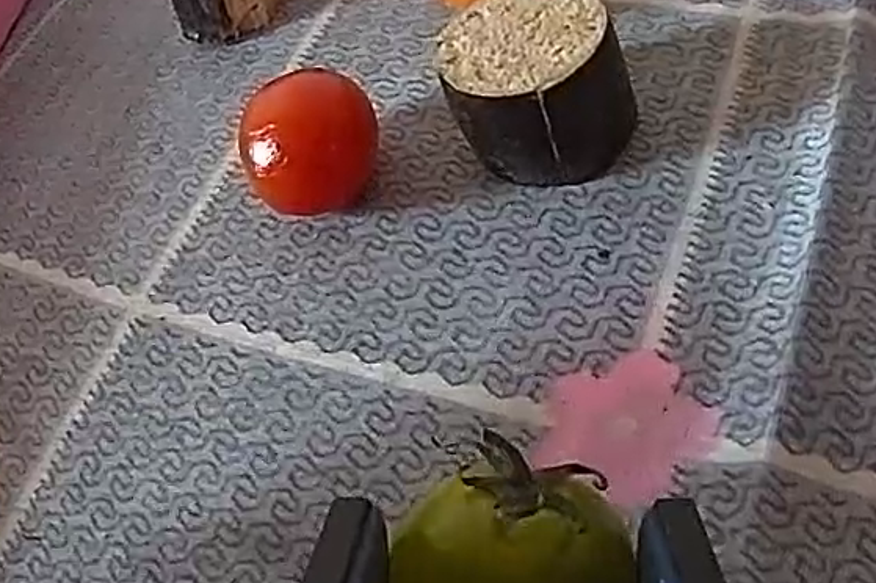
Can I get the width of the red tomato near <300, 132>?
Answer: Probably around 1.1 inches.
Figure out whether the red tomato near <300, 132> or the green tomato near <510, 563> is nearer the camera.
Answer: The green tomato, it seems.
